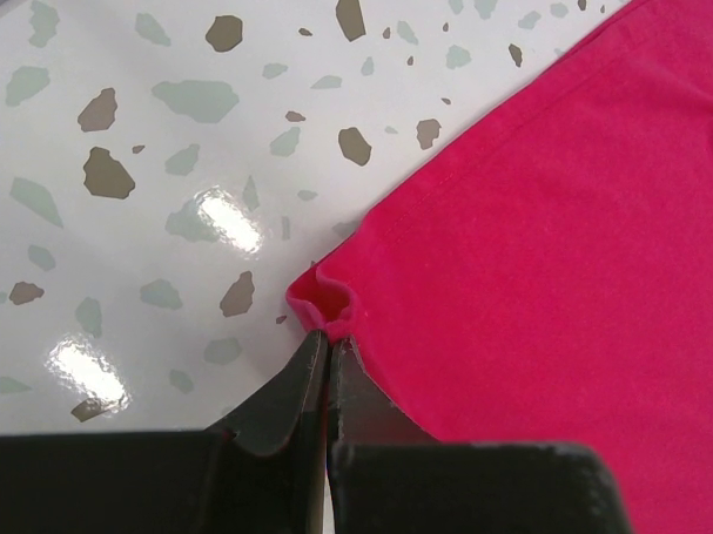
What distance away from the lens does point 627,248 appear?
252 millimetres

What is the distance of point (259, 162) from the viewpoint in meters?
0.202

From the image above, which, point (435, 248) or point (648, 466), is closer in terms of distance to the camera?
point (435, 248)

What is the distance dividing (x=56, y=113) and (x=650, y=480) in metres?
0.332

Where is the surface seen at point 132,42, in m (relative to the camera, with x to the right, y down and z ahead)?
(-0.095, -0.095, 0.192)

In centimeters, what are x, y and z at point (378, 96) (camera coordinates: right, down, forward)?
(1.1, -8.2, 22.0)

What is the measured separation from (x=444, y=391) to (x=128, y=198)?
0.163 metres

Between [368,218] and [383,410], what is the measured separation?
135 millimetres

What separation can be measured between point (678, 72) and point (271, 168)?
25.4cm

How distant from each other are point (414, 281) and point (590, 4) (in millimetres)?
197

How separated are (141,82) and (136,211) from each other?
2.18 inches

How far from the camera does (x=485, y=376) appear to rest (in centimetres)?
22.0

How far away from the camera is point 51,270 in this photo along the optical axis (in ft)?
0.578

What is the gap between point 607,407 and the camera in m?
0.238

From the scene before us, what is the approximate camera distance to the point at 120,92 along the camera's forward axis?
0.189 m

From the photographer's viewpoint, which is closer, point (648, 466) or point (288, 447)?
point (288, 447)

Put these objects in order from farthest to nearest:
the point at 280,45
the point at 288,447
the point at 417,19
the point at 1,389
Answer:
the point at 417,19
the point at 280,45
the point at 1,389
the point at 288,447

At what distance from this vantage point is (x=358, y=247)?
207mm

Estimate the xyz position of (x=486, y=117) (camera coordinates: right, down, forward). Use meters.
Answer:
(0.067, -0.076, 0.234)

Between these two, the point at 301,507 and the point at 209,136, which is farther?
the point at 209,136

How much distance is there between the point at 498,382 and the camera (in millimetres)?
222

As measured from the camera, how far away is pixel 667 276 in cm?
25.8

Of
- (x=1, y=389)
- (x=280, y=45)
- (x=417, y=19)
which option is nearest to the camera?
(x=1, y=389)
